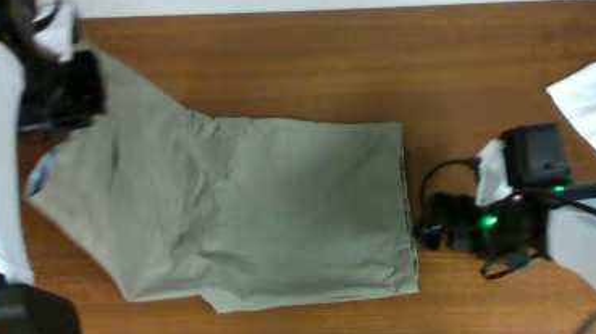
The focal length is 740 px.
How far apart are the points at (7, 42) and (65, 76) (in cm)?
14.3
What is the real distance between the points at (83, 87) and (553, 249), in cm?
46.7
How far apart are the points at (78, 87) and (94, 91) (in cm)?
1.7
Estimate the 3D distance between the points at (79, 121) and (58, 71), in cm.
6.3
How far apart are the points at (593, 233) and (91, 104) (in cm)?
47.1
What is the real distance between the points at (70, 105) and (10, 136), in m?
0.16
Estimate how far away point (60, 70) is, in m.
0.68
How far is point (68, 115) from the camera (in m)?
0.71
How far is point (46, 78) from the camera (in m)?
0.66
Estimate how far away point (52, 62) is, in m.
0.67
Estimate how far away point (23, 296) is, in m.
0.48
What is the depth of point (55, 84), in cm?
67.2
